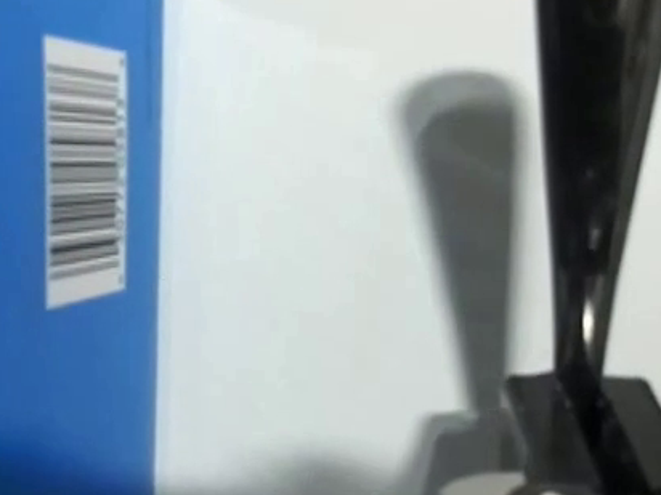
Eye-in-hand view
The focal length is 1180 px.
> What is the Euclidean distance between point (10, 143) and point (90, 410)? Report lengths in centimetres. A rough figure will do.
about 5 cm
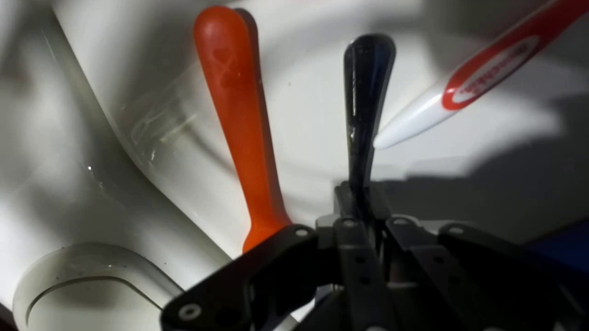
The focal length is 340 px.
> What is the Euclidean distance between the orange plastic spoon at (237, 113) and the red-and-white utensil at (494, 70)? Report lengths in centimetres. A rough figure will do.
about 11 cm
